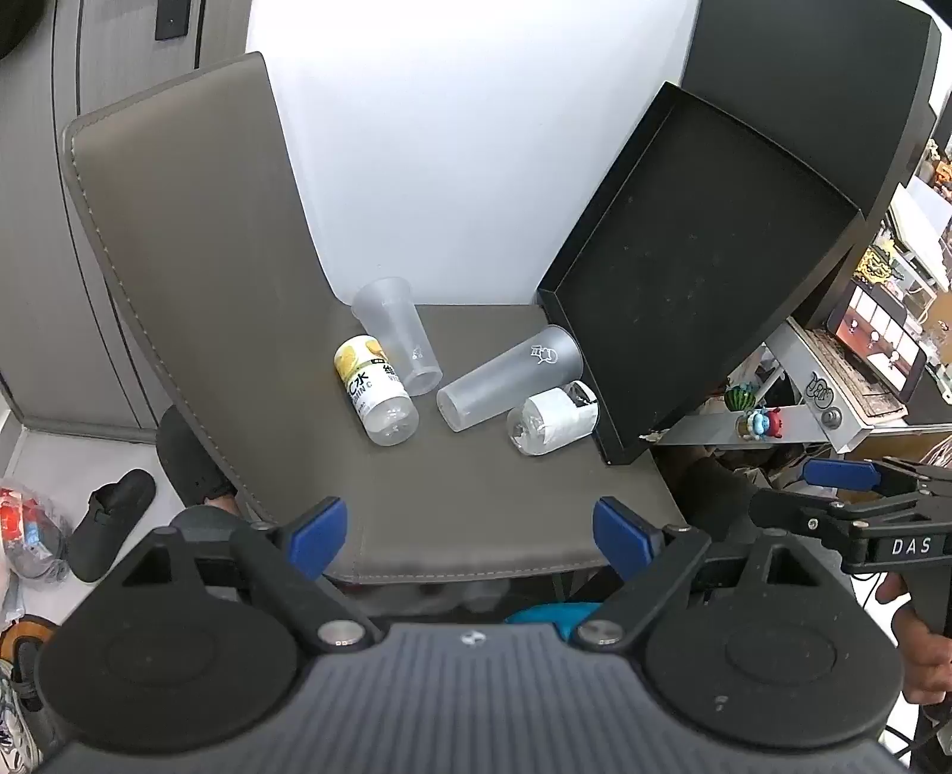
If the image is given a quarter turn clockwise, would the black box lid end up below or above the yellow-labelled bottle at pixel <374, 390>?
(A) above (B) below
(B)
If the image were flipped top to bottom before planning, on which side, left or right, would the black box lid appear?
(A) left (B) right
(B)
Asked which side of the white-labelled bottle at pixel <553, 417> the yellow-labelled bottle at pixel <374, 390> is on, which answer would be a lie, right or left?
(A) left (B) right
(B)
